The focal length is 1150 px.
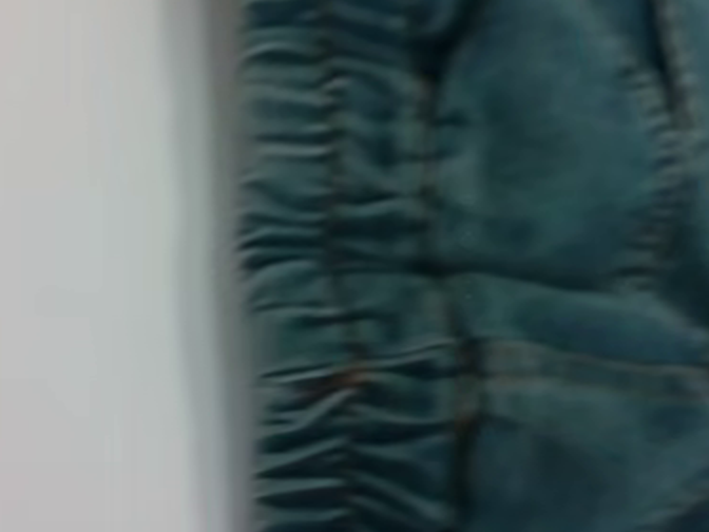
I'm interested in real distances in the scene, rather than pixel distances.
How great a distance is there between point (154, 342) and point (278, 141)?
5.1 centimetres

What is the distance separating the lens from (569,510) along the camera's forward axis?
0.248 meters

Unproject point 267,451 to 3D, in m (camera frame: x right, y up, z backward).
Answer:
(-0.017, -0.036, -0.222)

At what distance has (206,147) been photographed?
0.234 metres

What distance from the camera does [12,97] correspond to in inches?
8.38

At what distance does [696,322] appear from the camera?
283mm

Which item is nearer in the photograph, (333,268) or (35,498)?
(35,498)

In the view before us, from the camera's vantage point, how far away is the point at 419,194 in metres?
0.250

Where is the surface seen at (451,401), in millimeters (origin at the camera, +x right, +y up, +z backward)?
(20, -28, -239)

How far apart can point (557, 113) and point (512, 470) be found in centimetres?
8.2

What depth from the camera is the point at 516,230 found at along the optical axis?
257 mm

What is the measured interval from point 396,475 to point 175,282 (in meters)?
0.058

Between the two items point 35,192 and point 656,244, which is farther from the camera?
point 656,244

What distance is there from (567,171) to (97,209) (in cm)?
10.7

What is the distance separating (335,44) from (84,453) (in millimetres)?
102

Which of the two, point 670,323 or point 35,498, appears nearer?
point 35,498

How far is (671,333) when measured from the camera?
277mm

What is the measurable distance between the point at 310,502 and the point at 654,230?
0.112 meters

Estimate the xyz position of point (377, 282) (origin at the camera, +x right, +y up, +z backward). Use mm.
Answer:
(5, -3, -240)

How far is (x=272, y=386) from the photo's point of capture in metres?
0.225

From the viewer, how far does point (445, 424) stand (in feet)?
0.776
